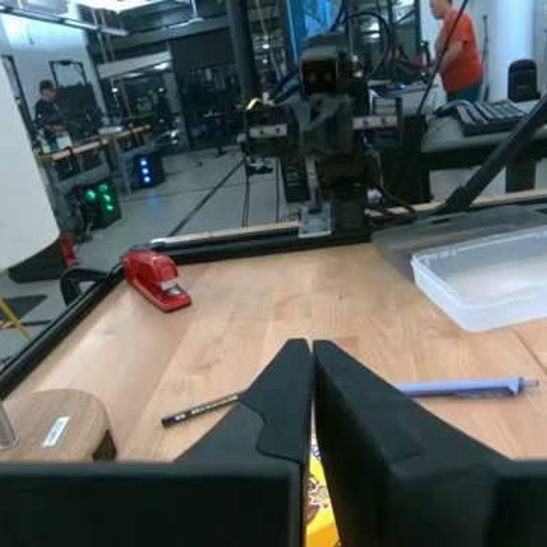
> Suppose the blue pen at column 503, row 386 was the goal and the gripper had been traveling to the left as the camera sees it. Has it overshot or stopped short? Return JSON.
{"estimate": "overshot"}
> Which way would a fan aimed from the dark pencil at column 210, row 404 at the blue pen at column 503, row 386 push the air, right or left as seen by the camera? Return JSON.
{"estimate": "right"}
